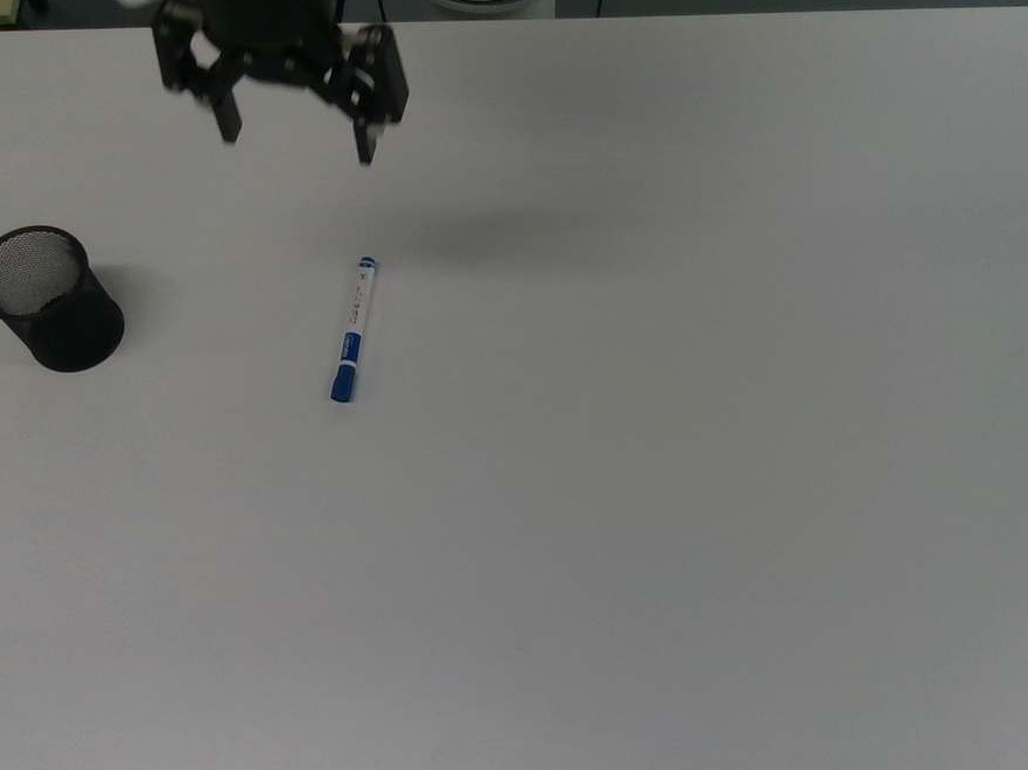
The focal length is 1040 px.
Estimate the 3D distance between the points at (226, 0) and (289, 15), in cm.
3.3
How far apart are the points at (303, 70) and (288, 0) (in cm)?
5.9
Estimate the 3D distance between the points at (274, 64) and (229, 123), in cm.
7.9
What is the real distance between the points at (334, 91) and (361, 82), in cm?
2.7
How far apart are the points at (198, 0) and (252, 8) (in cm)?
3.6
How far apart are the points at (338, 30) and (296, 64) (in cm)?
3.2
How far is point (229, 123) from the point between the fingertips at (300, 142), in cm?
4.7
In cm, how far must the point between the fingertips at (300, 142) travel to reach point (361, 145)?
5.1
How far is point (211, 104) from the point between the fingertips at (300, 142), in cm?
6.2
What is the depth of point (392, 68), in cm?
63.5
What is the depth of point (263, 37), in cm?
57.9
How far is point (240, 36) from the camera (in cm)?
57.9
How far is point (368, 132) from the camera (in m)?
0.678
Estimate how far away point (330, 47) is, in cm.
61.3
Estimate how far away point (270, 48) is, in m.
0.586
